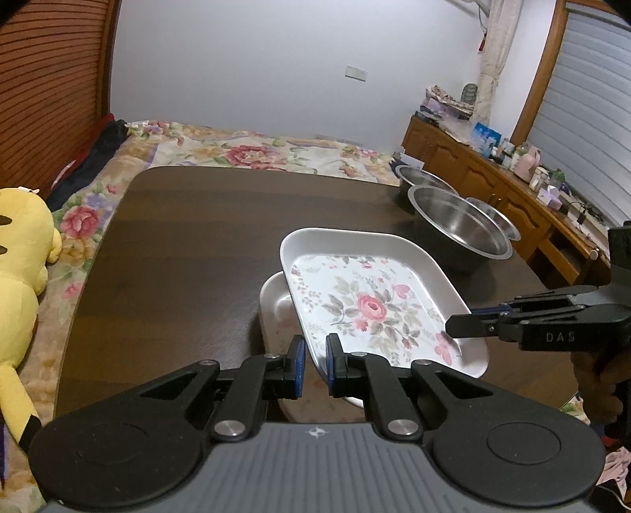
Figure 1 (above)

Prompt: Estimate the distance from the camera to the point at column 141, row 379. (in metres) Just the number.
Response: 0.17

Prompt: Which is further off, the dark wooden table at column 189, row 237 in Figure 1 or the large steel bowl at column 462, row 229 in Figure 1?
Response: large steel bowl

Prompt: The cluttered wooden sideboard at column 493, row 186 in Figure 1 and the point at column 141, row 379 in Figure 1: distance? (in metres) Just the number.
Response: 1.76

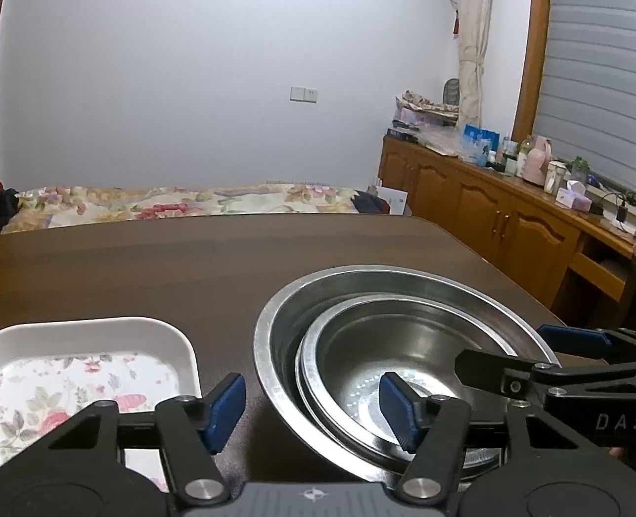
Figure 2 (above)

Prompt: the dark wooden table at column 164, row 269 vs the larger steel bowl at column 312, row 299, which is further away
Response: dark wooden table

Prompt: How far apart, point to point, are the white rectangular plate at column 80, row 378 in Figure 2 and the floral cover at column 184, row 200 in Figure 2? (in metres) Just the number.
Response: 1.20

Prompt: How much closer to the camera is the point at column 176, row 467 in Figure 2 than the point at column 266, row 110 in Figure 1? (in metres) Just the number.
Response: 1.76

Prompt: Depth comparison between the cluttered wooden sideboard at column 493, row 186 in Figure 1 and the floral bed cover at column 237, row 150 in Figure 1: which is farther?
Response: cluttered wooden sideboard

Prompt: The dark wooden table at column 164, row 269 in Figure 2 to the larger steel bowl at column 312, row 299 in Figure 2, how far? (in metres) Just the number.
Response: 0.18

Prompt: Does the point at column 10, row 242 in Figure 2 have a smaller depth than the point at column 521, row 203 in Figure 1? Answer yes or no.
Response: yes

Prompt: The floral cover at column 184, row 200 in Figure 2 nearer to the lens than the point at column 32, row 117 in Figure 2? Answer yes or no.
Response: yes

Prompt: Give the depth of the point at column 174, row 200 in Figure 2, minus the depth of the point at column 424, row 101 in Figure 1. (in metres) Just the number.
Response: -0.68

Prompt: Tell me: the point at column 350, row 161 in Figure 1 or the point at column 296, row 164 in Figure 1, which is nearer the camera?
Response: point at column 296, row 164 in Figure 1

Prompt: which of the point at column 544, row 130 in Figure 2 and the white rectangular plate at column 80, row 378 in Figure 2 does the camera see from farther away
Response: point at column 544, row 130 in Figure 2

